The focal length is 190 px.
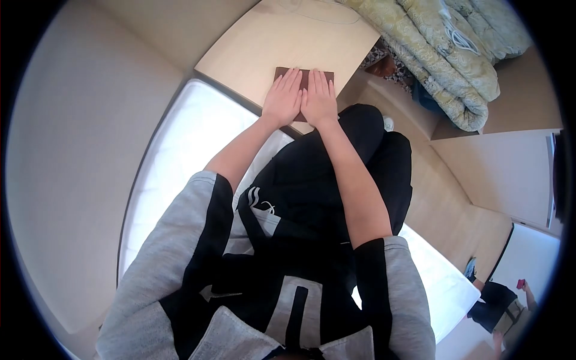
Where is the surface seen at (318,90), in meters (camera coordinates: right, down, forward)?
(0.080, -0.210, 0.412)

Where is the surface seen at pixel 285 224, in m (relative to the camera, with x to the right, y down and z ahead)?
(-0.001, 0.092, 0.347)

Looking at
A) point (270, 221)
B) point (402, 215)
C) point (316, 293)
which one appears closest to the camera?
point (316, 293)

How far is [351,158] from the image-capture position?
0.290m

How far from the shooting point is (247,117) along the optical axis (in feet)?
1.483

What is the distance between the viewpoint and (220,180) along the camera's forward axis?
238mm

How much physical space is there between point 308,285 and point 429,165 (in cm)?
117.8

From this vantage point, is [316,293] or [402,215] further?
[402,215]

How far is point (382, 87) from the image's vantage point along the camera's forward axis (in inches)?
33.31

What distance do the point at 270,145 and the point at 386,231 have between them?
13.35 inches

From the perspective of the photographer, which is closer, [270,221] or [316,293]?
[316,293]

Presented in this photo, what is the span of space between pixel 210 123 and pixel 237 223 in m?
0.272

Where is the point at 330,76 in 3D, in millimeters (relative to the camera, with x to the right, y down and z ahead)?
(115, -259, 419)

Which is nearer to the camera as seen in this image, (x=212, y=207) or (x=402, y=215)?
(x=212, y=207)

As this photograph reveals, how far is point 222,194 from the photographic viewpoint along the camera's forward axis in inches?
9.13

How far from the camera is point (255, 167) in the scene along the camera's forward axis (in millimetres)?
464

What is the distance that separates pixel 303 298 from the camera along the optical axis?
0.198 meters

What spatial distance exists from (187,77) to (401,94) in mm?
1059

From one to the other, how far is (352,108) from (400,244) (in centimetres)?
34.1

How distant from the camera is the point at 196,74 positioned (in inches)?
17.87

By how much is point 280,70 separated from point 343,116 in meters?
0.200

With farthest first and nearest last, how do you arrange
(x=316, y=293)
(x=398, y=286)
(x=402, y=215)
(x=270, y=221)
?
(x=402, y=215), (x=270, y=221), (x=316, y=293), (x=398, y=286)

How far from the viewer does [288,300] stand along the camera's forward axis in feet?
0.629
